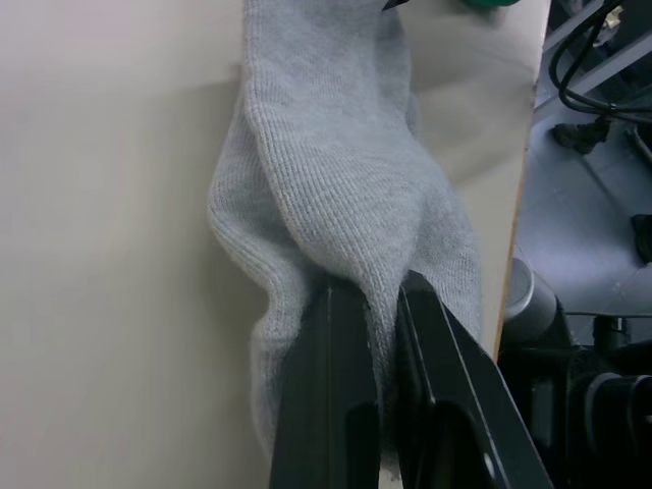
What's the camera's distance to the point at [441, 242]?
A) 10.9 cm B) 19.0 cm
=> A
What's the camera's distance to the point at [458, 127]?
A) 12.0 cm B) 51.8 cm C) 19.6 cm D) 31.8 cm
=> C
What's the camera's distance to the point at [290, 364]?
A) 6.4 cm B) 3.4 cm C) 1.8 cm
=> A
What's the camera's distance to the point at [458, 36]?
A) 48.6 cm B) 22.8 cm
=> B
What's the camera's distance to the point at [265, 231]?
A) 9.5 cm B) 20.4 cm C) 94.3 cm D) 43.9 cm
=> A
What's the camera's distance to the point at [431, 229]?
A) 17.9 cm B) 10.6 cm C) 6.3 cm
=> B
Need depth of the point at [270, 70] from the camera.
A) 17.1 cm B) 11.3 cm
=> B
